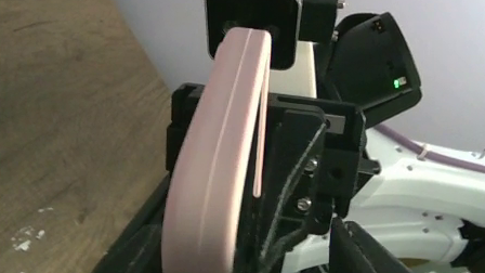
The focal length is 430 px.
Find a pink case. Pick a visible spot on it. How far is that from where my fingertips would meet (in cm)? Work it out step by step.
Where the fingertips would meet: pixel (250, 248), depth ≈ 9.5 cm
Pink case: pixel (208, 177), depth ≈ 7.1 cm
Forward = object depth - fingertip depth = 7.1 - 9.5 = -2.4 cm
Right of the fingertips ≈ -0.7 cm
Down from the fingertips ≈ -2.1 cm
Straight-line distance = √(forward² + right² + down²) = √((-2.4)² + (-0.7)² + (-2.1)²) = 3.3 cm
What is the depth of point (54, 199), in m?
0.409
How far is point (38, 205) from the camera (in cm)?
39.1
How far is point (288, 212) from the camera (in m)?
0.202
